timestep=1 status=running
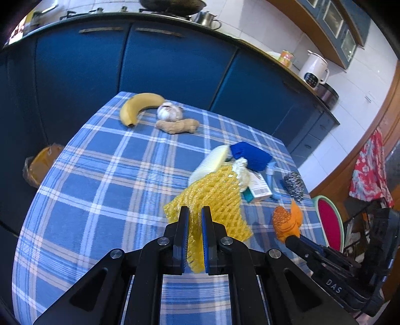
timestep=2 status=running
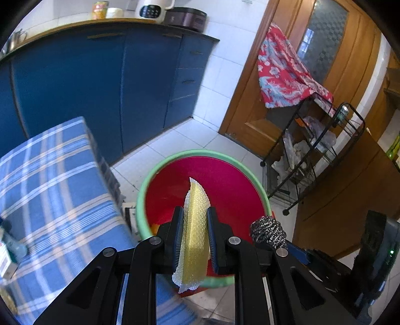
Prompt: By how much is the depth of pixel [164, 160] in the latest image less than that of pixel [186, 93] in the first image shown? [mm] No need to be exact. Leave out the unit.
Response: 276

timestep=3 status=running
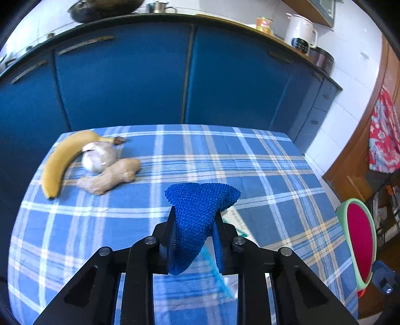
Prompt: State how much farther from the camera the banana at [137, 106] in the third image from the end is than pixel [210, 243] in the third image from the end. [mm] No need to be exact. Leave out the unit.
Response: 209

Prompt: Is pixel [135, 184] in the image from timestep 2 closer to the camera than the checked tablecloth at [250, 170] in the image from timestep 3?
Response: Nope

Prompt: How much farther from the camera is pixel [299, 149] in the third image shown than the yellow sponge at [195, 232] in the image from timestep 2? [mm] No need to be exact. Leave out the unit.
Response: 986

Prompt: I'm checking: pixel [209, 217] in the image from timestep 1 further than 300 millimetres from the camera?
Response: Nope

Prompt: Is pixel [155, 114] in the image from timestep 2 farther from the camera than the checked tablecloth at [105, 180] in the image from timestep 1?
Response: Yep

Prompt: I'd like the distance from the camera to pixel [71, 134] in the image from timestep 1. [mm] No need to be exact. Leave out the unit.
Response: 499

